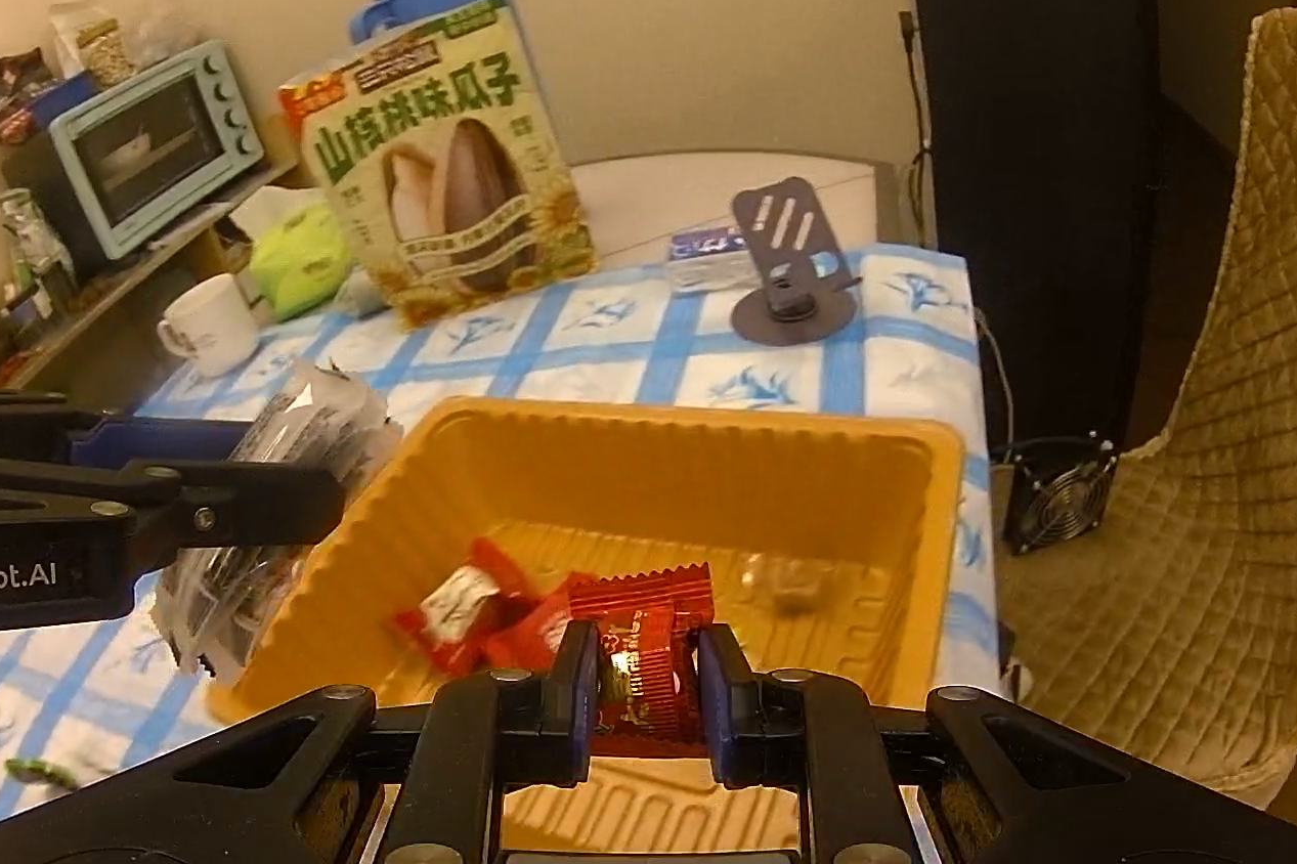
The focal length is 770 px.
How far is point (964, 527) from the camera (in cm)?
35.5
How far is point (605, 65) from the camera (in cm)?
115.5
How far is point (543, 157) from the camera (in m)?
0.580
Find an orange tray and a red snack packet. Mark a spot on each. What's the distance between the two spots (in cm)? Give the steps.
Orange tray: at (606, 491), depth ≈ 38.5 cm
Red snack packet: at (481, 598), depth ≈ 34.3 cm
Offset across the image ≈ 7.3 cm
Depth offset = 38.5 - 34.3 = 4.2 cm
Distance = sqrt(offset across the image^2 + depth offset^2) = sqrt(7.3^2 + 4.2^2) = 8.4 cm
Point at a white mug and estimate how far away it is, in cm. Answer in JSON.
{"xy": [208, 325], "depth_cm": 67.6}
